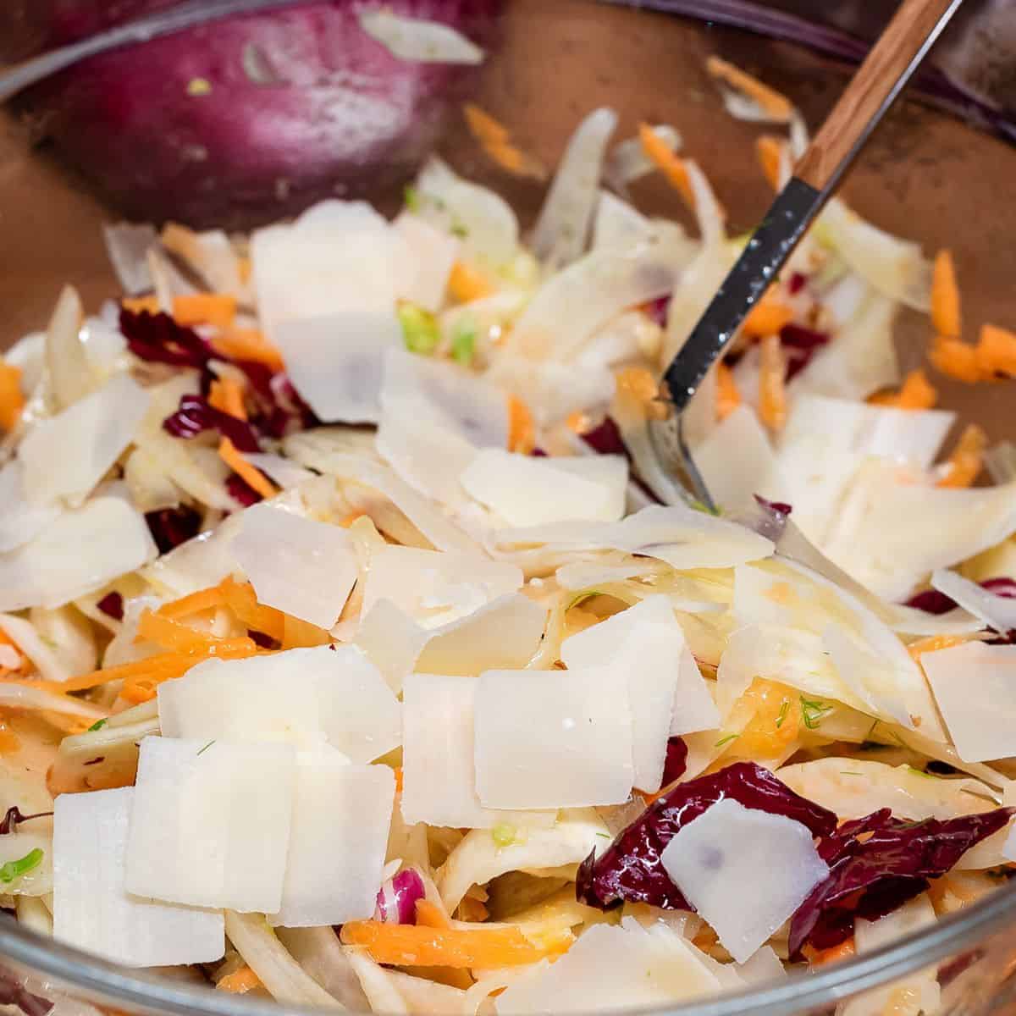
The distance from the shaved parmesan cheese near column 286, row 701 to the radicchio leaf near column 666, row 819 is seven centimetres.
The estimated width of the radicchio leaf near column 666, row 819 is two centimetres.
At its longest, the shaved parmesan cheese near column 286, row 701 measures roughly four centimetres.
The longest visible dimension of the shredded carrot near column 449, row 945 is four centimetres.
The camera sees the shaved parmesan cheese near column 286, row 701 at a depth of thirty-one centimetres.
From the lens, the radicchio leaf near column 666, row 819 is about thirty centimetres away.
